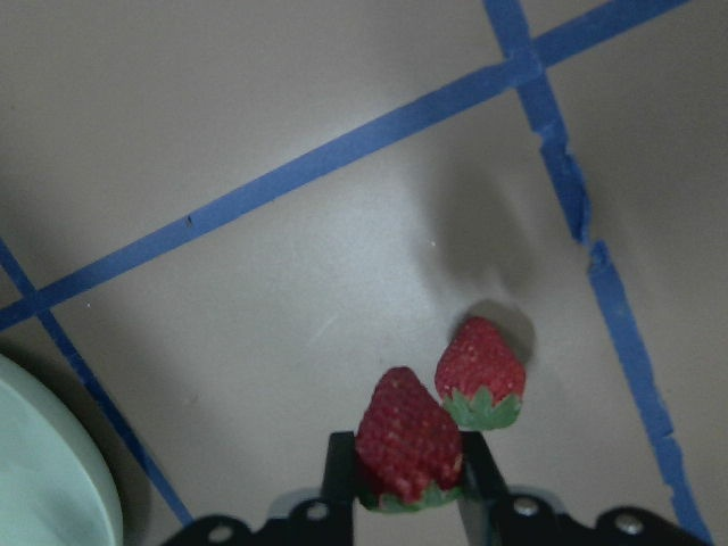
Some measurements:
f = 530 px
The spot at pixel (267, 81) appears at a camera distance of 18.4cm.
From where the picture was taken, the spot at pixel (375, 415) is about 14.0cm away.
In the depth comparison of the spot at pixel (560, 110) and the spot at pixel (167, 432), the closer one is the spot at pixel (560, 110).
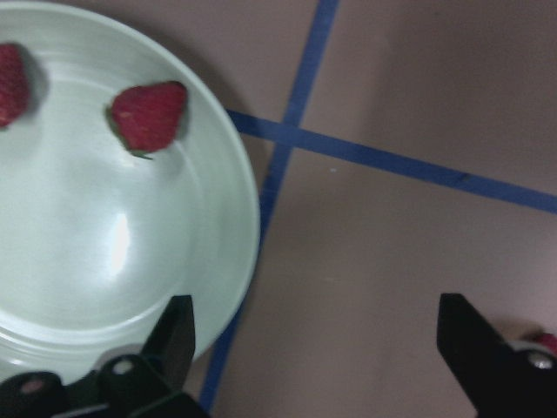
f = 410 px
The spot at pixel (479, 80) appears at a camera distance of 20.4cm.
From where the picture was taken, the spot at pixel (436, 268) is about 23.1cm away.
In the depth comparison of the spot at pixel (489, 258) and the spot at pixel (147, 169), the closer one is the spot at pixel (147, 169).
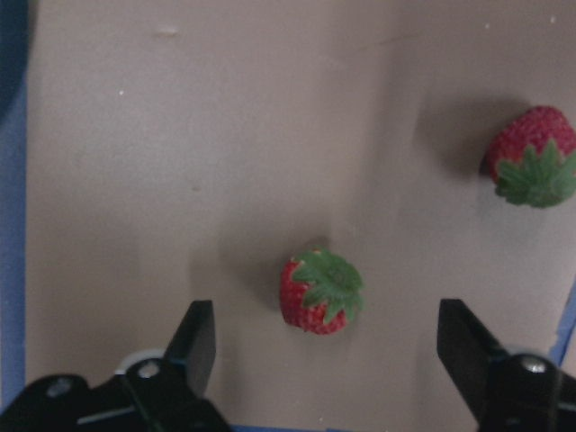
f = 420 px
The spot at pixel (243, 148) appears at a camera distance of 15.8cm.
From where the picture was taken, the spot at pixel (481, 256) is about 18.0cm away.
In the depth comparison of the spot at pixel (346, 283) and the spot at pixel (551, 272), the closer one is the spot at pixel (346, 283).
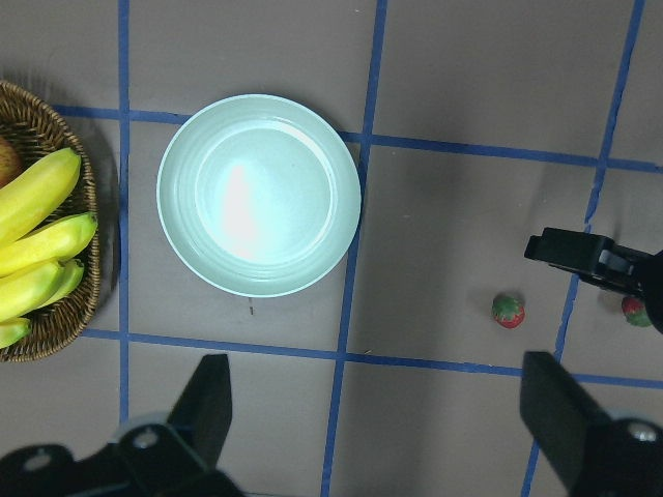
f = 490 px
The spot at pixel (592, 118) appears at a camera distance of 47.1cm.
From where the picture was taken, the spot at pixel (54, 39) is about 45.0cm away.
